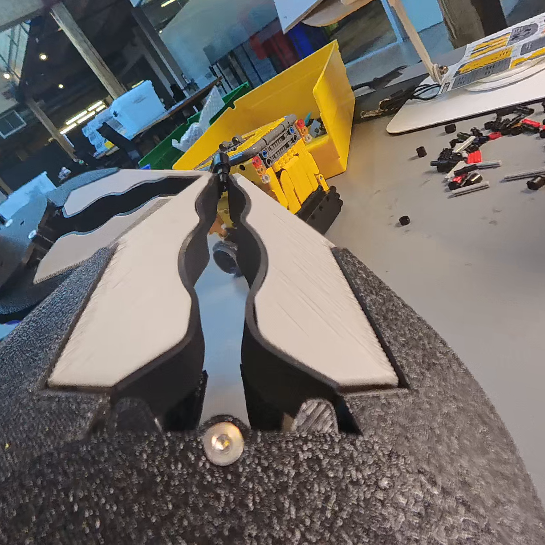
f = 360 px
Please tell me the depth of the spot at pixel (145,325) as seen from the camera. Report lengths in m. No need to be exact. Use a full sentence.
From the lens, the spot at pixel (145,325) is about 0.07 metres away.
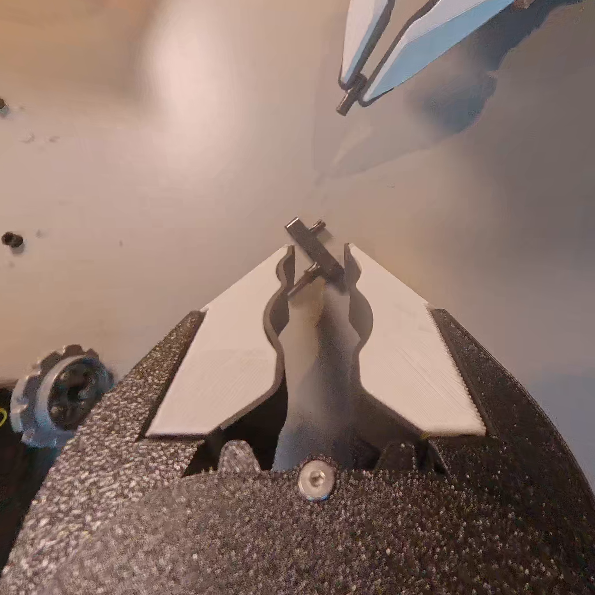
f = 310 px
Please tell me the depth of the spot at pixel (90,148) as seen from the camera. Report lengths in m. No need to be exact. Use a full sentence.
From the lens, the spot at pixel (90,148) is about 0.18 metres away.
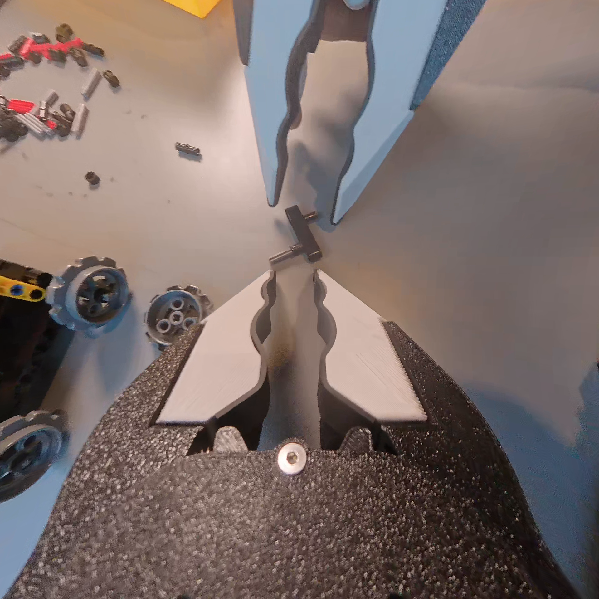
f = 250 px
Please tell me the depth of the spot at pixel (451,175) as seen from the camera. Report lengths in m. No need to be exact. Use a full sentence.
From the lens, the spot at pixel (451,175) is about 0.17 metres away.
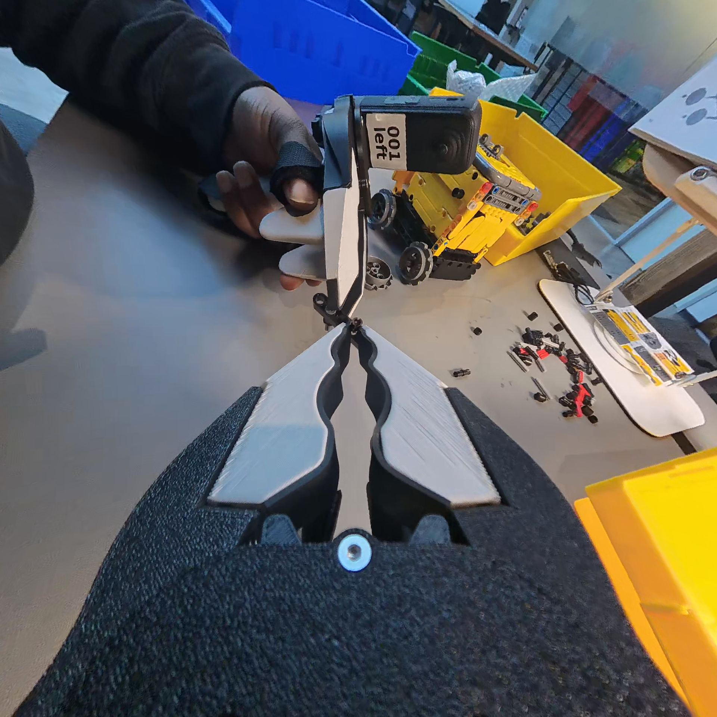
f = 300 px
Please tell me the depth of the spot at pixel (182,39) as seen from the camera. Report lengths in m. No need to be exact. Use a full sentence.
From the lens, the spot at pixel (182,39) is about 0.22 metres away.
